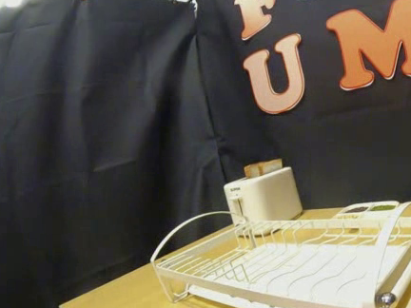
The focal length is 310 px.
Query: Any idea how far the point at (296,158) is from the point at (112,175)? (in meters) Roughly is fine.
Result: 0.68 m.
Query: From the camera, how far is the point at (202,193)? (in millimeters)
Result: 1241 mm.
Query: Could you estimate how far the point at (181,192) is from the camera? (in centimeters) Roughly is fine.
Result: 124 cm.
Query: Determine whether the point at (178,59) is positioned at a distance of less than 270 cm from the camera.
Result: Yes.
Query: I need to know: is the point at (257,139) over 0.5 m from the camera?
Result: Yes.
